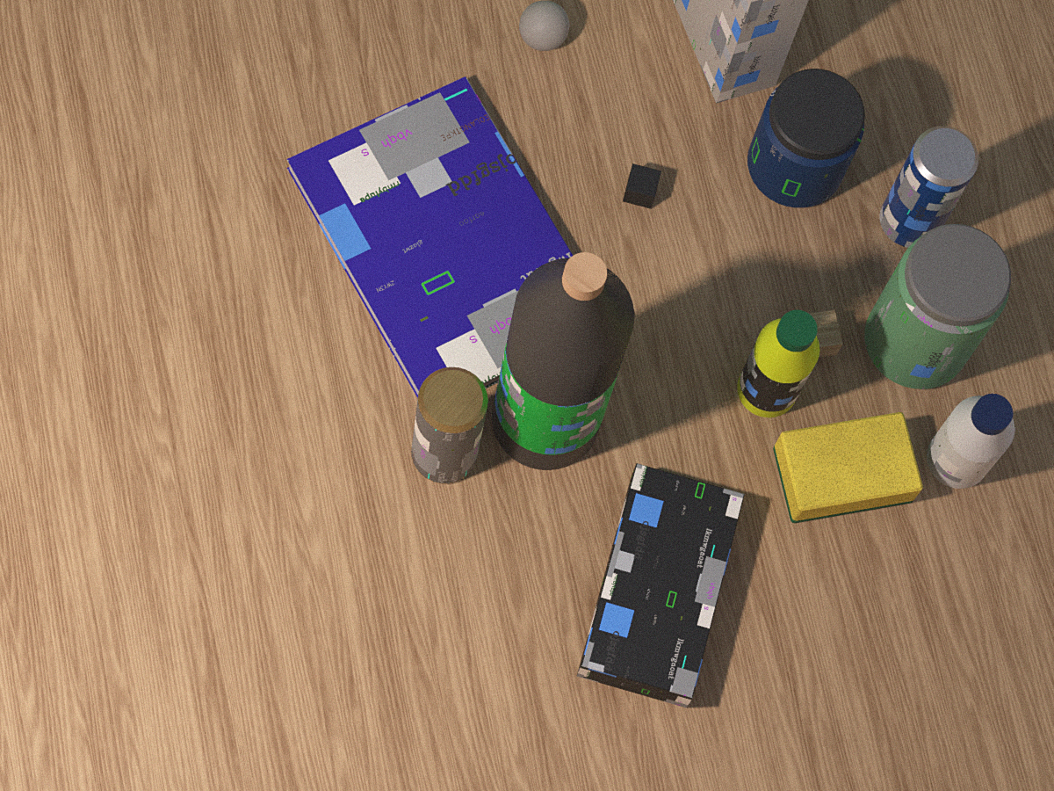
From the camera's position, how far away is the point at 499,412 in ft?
6.536

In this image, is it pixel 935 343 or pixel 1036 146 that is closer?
pixel 935 343

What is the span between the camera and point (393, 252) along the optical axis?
2.068 meters

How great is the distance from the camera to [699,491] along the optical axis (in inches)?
78.82

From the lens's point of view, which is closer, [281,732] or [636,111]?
[281,732]

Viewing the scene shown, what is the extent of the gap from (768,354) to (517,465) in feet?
0.734

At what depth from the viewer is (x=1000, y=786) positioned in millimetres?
1979

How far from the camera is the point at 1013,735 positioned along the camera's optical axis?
199.4 cm

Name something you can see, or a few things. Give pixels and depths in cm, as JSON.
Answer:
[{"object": "can", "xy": [449, 424], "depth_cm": 190.0}, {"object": "bottle", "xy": [971, 440], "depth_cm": 197.6}]

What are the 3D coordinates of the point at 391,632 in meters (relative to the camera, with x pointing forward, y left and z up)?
(1.980, 0.106, -0.185)

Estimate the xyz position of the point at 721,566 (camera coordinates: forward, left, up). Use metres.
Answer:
(1.983, -0.153, -0.134)

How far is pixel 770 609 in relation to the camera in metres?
2.012

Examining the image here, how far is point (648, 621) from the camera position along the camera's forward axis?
196.3 centimetres

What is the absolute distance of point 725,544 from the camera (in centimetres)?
198.9

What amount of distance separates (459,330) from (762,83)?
34.8cm

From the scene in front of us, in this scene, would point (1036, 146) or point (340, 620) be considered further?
point (1036, 146)

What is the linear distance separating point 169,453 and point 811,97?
1.940ft

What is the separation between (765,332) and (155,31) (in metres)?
0.587
